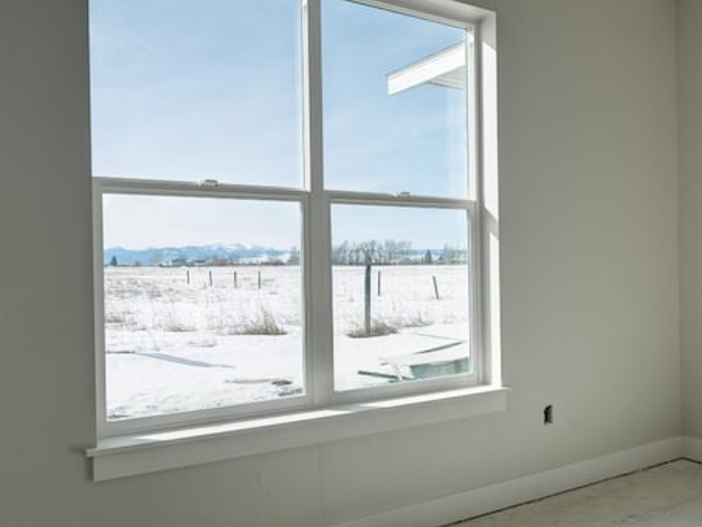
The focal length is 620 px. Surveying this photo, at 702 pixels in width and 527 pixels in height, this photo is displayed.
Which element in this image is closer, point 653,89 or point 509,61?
point 509,61

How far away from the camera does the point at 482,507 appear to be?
127 inches

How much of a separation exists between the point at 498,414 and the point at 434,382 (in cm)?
42

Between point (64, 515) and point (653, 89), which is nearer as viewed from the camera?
point (64, 515)

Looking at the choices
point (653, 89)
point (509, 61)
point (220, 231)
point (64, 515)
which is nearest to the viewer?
point (64, 515)

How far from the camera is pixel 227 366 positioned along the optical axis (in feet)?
8.95

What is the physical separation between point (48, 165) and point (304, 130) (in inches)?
43.2

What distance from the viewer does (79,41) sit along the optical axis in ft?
7.82

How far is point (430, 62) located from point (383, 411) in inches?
72.3

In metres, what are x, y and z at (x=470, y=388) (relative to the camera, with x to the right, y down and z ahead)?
(0.65, 0.68, 3.32)

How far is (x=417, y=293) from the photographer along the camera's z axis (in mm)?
3227

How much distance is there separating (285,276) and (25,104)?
3.97ft

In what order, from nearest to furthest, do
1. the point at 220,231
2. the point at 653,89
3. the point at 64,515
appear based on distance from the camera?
the point at 64,515
the point at 220,231
the point at 653,89

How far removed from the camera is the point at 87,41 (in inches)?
94.6

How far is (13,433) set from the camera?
2.24 m

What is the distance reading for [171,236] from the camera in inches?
104

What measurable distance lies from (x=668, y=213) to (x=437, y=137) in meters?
1.91

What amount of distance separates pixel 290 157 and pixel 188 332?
36.0 inches

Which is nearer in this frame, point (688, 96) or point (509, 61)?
point (509, 61)

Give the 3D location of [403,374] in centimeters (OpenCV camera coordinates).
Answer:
(27, 57, 317)

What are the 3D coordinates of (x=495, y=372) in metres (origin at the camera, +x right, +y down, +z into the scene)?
(0.79, 0.60, 3.35)

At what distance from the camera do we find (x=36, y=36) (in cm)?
231

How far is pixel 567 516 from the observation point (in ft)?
10.3
